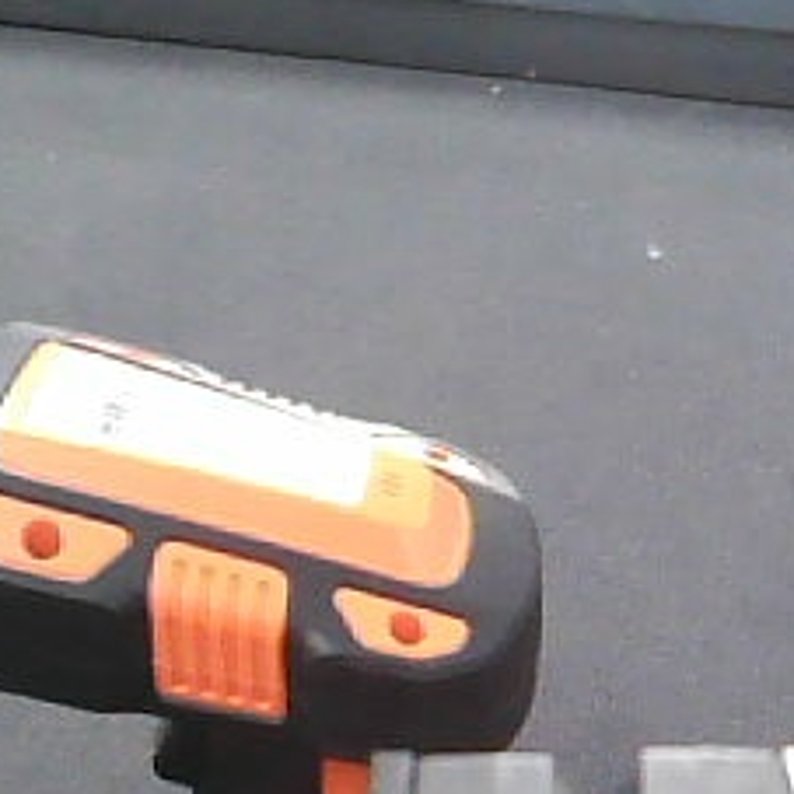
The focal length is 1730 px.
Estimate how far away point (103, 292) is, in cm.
69.9
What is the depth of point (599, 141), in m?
0.842
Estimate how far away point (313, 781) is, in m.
0.305
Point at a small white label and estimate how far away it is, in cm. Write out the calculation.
Pixel: (96, 400)
Endpoints: (37, 387), (370, 465)
Size in pixels = √((370 − 37)² + (465 − 387)²) = 342 px
Physical size ≈ 5.6 cm
Distance = focal length × physical size ÷ size in pixels = 1730 × 5.6 ÷ 342 = 28.3 cm
